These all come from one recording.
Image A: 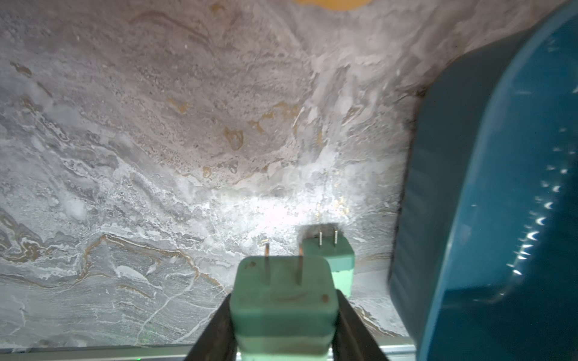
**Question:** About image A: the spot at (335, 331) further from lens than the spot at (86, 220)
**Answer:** no

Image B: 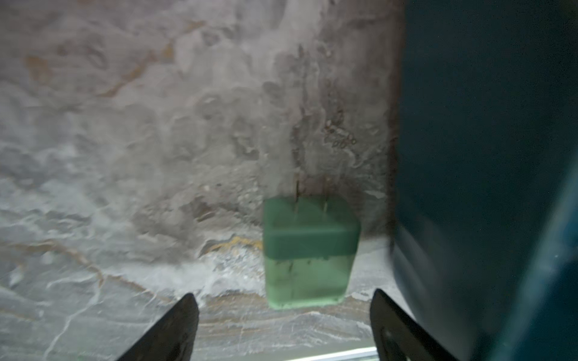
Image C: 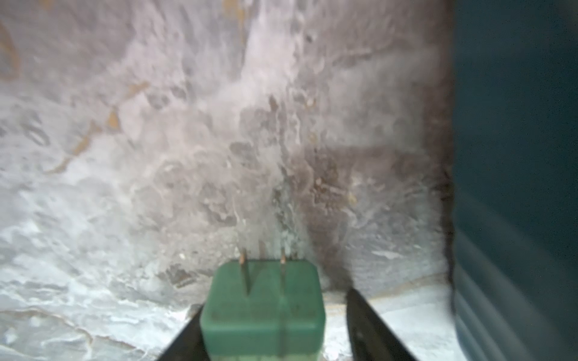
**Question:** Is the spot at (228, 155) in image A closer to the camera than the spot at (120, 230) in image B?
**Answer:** no

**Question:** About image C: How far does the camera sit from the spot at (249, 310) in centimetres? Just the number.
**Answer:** 7

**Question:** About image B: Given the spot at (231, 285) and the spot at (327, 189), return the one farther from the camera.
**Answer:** spot at (231, 285)

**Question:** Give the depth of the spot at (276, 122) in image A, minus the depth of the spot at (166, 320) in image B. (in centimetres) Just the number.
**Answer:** 7

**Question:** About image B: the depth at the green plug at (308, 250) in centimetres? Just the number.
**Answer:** 8

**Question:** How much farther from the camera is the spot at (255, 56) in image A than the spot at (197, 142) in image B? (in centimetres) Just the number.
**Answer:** 5

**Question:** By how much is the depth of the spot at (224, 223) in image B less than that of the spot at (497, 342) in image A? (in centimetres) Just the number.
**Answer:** 7

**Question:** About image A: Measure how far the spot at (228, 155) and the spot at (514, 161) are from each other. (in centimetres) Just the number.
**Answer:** 23

